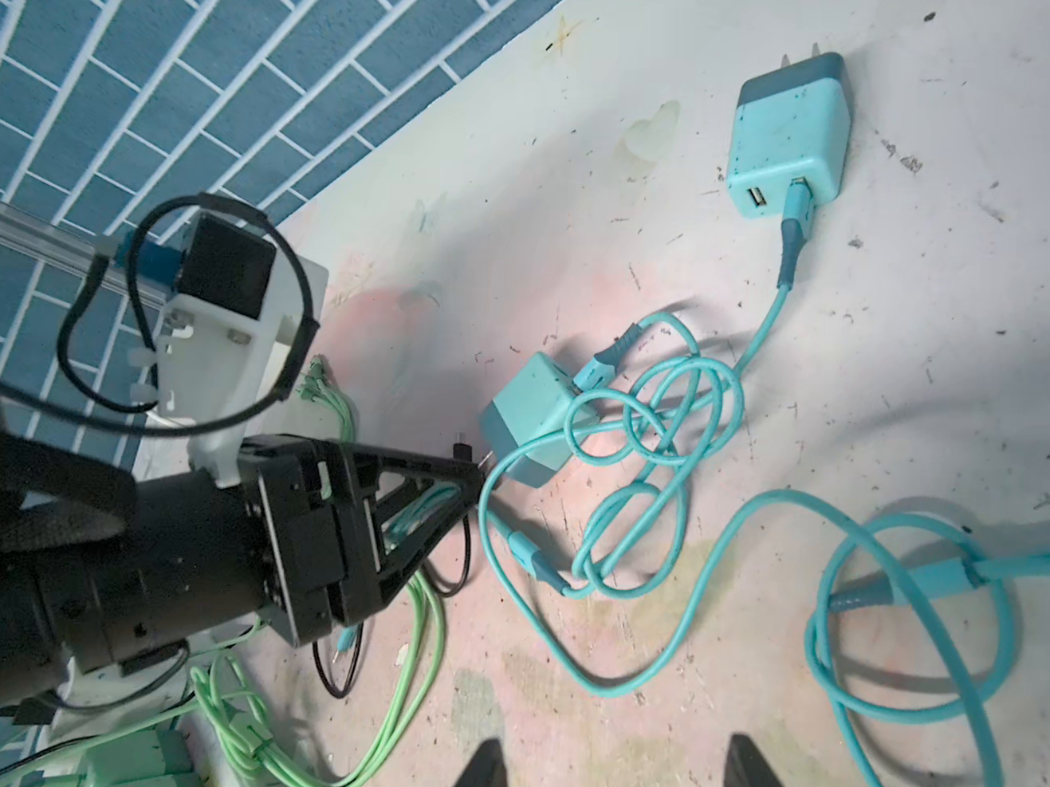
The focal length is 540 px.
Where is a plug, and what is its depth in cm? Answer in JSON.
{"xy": [792, 123], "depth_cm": 20.5}
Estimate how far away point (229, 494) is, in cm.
19.9
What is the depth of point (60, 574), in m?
0.164
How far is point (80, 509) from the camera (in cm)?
16.5
